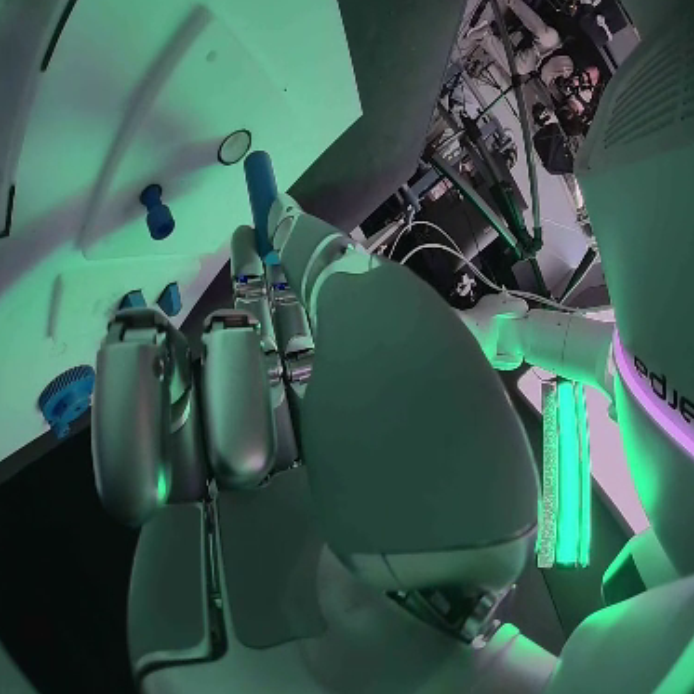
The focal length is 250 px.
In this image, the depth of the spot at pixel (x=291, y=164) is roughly 18.1 centimetres.
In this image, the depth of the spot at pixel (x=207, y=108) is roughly 8.4 centimetres.
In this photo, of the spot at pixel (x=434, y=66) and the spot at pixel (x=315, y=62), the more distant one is the spot at pixel (x=434, y=66).
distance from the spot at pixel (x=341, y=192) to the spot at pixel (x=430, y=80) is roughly 17.6 centimetres
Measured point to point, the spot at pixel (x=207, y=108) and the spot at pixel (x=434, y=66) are 23.9 centimetres apart.
